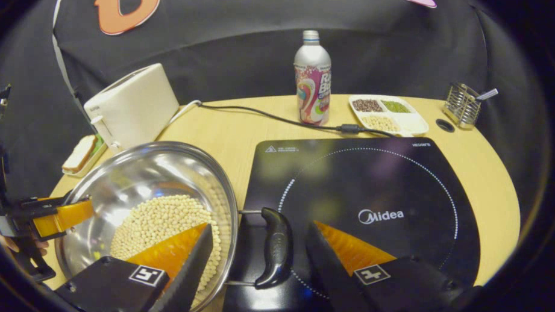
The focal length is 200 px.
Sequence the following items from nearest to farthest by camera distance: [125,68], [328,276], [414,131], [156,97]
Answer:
1. [328,276]
2. [414,131]
3. [156,97]
4. [125,68]

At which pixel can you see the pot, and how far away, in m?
(141,178), 0.233 m

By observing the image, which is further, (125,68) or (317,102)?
(125,68)

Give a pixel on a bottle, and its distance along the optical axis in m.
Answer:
(312, 79), 0.303 m

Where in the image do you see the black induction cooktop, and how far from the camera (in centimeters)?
(370, 185), 19.1 centimeters

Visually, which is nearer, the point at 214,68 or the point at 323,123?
the point at 323,123

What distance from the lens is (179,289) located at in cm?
6.2

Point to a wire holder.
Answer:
(463,105)

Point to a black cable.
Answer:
[284, 120]

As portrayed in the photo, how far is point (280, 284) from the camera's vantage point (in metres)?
0.122

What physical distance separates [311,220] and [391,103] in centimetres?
39.2

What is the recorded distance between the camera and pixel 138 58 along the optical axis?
0.434m

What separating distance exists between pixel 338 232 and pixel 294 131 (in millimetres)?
261

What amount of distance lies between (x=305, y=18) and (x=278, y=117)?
352mm

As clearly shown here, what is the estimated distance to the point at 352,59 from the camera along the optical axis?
490 mm

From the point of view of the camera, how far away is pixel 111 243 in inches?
6.63

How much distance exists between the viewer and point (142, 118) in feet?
1.061

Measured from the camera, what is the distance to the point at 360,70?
1.685 feet

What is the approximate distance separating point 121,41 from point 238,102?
500 millimetres

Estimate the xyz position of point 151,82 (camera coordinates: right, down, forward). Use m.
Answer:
(-0.285, -0.194, 0.347)

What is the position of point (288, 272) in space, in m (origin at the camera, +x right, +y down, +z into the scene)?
(0.011, 0.104, 0.127)

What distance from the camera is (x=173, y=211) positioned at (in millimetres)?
215
